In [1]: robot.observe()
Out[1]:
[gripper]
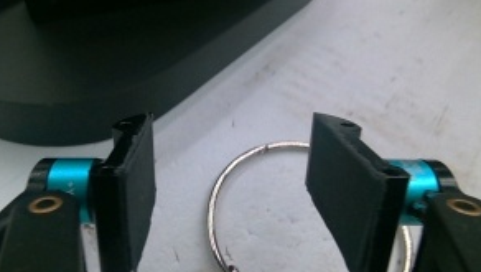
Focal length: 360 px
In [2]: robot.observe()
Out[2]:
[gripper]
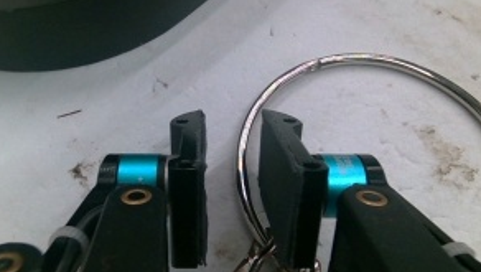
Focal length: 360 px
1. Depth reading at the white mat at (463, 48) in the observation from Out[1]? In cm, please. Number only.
26.7
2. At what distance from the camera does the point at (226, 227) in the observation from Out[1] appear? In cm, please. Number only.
15.2
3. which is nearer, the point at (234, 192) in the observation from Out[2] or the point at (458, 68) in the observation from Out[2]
point at (234, 192) in the observation from Out[2]
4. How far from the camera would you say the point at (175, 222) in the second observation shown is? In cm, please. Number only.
7.4
